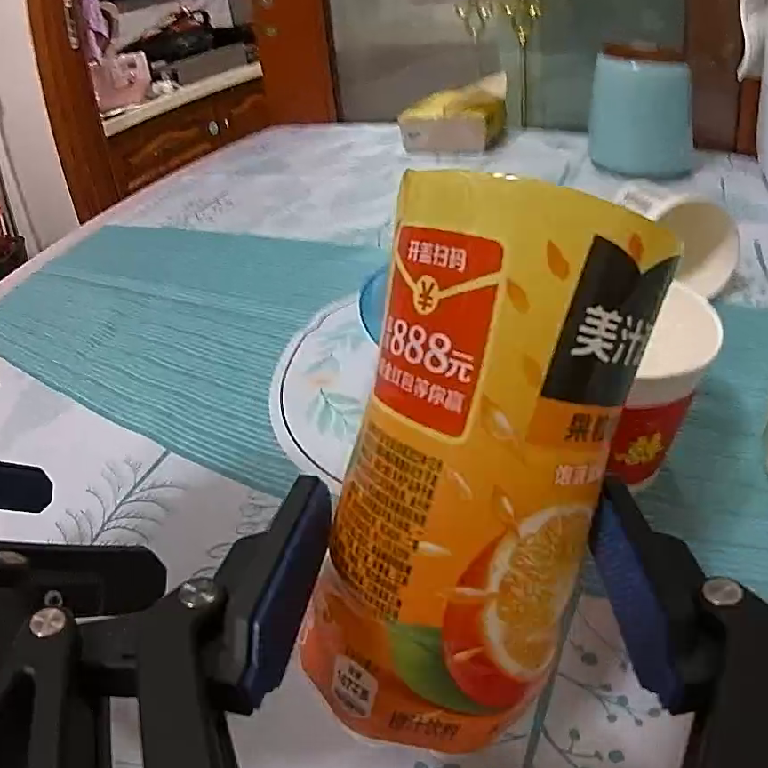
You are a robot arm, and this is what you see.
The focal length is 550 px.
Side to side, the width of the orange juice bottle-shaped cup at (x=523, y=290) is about 48 millimetres.
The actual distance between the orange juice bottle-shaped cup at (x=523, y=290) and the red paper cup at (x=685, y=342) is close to 119 millimetres.
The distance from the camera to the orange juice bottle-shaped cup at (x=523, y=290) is 86 millimetres.
